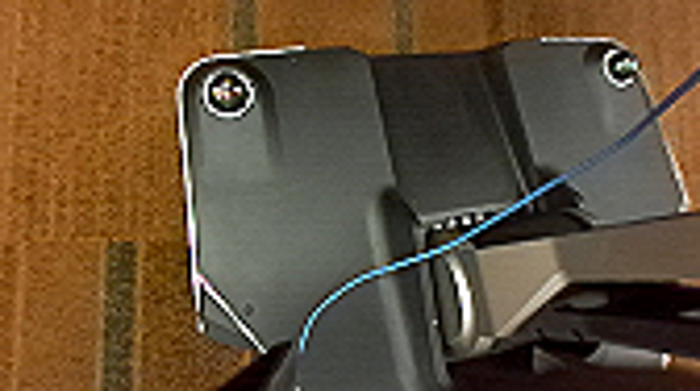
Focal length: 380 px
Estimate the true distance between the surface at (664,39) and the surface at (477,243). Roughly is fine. The 3D distance between the surface at (664,39) and the surface at (477,243) comes to 39 inches.
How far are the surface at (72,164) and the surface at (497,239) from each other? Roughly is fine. The actual distance between the surface at (72,164) and the surface at (497,239) is close to 26 inches.
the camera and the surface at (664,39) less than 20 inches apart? Nope.
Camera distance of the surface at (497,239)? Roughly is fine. Along the camera's viewing axis, the surface at (497,239) is 15 inches out.
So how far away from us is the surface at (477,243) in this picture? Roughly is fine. Measured from the camera, the surface at (477,243) is 15 inches away.
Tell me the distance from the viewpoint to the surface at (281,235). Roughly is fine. The camera is separated from the surface at (281,235) by 15 inches.
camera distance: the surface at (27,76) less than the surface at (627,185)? Nope.
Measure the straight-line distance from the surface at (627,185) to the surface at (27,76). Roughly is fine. The distance separating the surface at (627,185) and the surface at (27,76) is roughly 37 inches.
